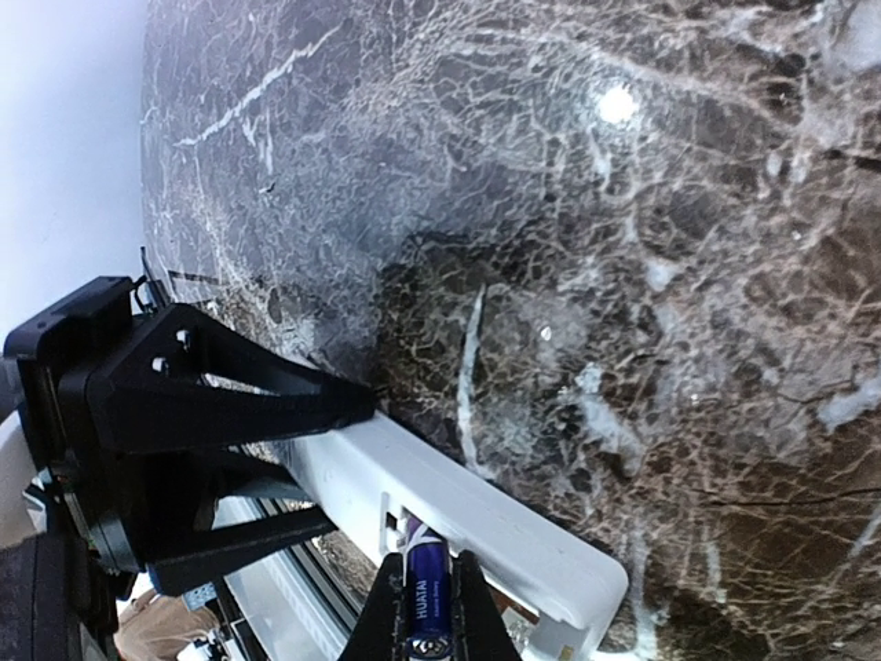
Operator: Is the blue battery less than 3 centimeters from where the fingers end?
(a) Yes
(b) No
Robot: a
